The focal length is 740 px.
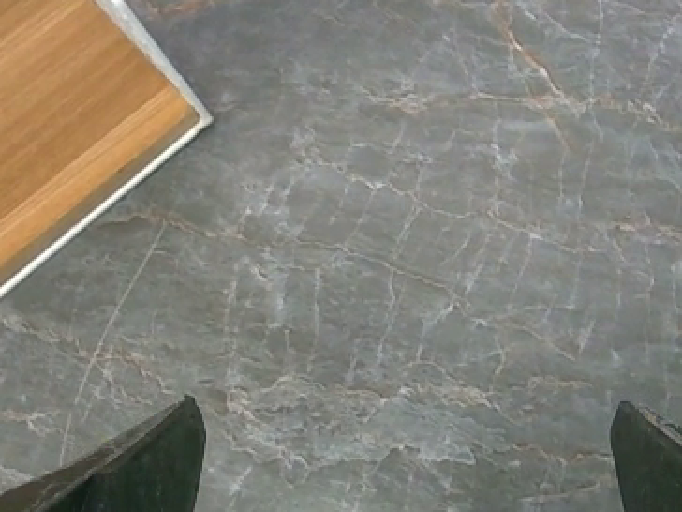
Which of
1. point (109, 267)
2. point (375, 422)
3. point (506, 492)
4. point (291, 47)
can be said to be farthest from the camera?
point (291, 47)

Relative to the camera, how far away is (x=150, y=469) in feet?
0.402

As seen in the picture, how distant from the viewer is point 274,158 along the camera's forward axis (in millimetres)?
323

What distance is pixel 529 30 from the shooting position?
0.319 m

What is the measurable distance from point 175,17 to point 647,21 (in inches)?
8.65

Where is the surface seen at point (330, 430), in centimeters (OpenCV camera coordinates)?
(-0.4, 6.4, 26.5)

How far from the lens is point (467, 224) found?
0.941ft

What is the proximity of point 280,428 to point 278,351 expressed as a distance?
0.099ft

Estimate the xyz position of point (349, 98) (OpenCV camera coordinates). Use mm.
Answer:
(4, -68, 327)

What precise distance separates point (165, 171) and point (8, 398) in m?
0.115

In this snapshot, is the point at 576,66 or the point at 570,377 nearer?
the point at 570,377

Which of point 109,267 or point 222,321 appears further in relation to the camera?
point 109,267

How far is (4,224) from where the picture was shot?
0.328 meters

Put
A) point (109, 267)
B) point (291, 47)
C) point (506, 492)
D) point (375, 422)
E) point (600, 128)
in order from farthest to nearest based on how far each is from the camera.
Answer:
point (291, 47) → point (109, 267) → point (600, 128) → point (375, 422) → point (506, 492)

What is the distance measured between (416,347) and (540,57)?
0.138 metres

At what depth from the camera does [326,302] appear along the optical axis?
0.943 ft

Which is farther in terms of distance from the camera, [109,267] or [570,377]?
[109,267]

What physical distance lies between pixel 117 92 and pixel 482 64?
16.2cm

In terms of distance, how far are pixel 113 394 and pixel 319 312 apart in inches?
3.46

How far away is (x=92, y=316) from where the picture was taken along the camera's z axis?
12.29 inches

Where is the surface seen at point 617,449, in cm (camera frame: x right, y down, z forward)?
(5.6, 3.9, 14.1)

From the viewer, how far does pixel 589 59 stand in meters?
0.305

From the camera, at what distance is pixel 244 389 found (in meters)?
0.281
